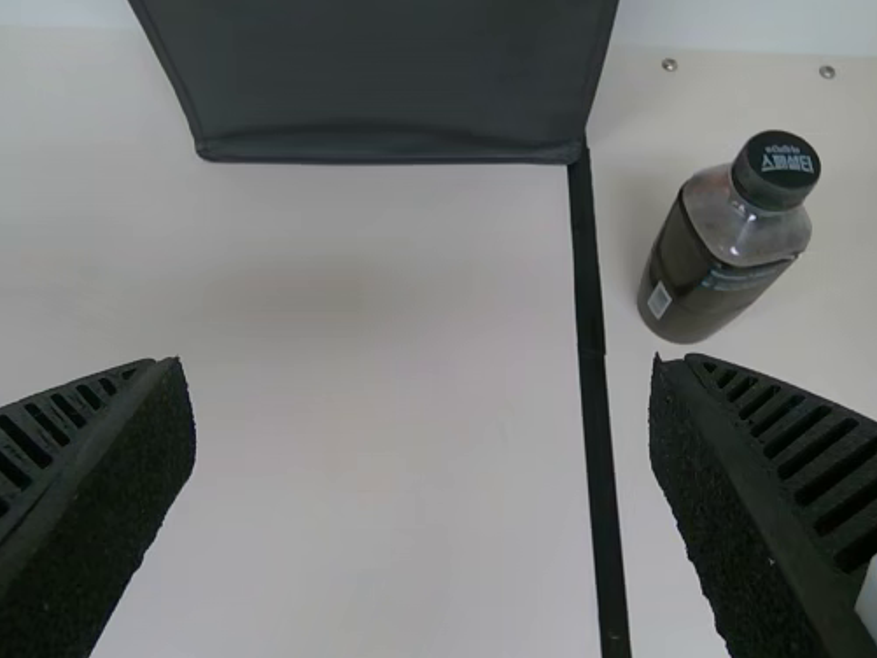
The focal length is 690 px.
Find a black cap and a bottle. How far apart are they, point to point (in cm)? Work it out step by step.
Black cap: at (778, 165), depth ≈ 33.9 cm
Bottle: at (739, 226), depth ≈ 36.4 cm
Gap across the image ≈ 2.8 cm
Depth gap = 36.4 - 33.9 = 2.5 cm
Distance = √(gap across the image² + depth gap²) = √(2.8² + 2.5²) = 3.8 cm
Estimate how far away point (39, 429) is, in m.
0.090
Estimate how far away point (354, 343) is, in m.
0.468
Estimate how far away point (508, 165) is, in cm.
53.7
